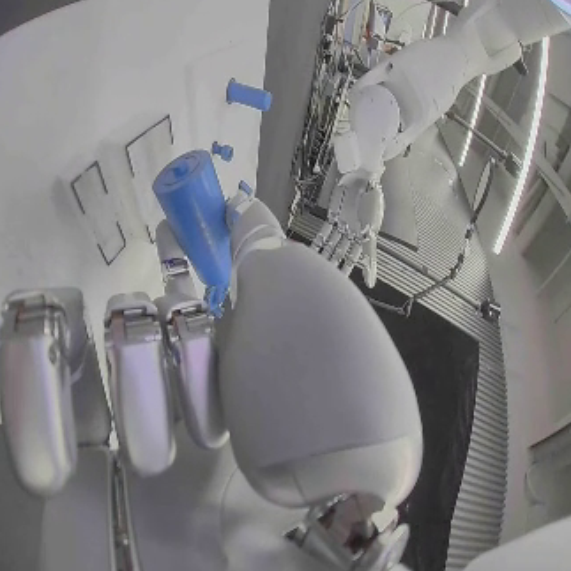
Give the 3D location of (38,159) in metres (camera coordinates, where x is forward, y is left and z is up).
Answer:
(0.065, 0.114, 0.047)

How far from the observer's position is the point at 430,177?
2439 millimetres

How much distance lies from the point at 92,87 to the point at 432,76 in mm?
422

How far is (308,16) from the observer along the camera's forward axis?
349 millimetres

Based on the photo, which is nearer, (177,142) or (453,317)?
(177,142)

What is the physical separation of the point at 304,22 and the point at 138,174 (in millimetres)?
426

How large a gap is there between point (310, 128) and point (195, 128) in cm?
59.4

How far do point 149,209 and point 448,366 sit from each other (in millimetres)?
1550

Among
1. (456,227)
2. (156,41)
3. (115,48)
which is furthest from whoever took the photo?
(456,227)

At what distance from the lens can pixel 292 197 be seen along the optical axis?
33.92 inches

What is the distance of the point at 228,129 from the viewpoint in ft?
0.751

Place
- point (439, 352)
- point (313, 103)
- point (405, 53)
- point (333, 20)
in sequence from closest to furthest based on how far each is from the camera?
1. point (405, 53)
2. point (333, 20)
3. point (313, 103)
4. point (439, 352)

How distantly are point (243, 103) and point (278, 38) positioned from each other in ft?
0.546

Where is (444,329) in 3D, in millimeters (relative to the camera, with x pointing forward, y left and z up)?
(1282, -964, -220)

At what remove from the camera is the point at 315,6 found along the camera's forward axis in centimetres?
36.4

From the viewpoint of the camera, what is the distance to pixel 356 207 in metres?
0.372

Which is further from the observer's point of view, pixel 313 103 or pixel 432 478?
pixel 432 478

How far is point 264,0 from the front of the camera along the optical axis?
0.640 feet

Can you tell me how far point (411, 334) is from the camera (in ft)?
4.052

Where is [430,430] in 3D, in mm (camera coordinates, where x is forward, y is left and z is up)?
(1059, -768, -599)

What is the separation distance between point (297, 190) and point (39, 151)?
898 mm

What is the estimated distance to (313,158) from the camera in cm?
82.4
